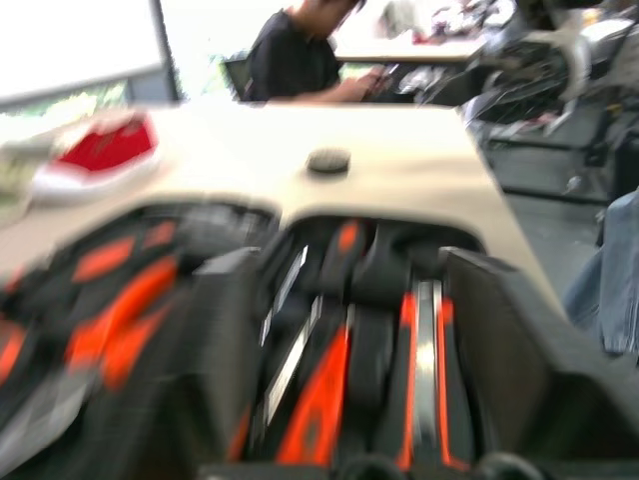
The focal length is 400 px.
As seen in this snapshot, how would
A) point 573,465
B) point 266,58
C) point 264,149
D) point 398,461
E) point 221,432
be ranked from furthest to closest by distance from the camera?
point 266,58, point 264,149, point 398,461, point 221,432, point 573,465

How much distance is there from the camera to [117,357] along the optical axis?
0.597ft

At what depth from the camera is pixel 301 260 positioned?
26.1cm

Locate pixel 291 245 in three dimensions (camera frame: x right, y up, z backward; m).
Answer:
(-0.020, -0.003, -0.274)

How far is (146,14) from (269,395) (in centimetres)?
130.6

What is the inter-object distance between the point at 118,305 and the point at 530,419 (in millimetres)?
204

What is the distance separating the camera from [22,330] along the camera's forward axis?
20.1cm

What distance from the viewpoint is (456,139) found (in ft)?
1.81

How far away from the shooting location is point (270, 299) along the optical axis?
0.23 metres

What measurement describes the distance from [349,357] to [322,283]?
0.179 ft

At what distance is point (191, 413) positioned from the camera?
0.231 ft

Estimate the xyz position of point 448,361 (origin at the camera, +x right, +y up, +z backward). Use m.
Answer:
(0.061, -0.056, -0.184)

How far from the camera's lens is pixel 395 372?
0.18 meters

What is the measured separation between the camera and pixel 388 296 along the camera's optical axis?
0.23m

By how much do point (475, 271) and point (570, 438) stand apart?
0.04 m

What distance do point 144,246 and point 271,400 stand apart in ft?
0.50

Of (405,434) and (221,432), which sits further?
(405,434)

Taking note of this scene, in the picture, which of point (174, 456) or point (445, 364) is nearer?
point (174, 456)

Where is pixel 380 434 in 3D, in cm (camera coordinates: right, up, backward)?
(2.5, -7.8, -15.8)

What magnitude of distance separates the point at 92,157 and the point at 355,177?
289mm

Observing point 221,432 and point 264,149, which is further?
point 264,149

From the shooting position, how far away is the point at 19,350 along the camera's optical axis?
188 millimetres

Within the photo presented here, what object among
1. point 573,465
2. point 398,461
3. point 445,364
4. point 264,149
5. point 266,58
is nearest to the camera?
point 573,465
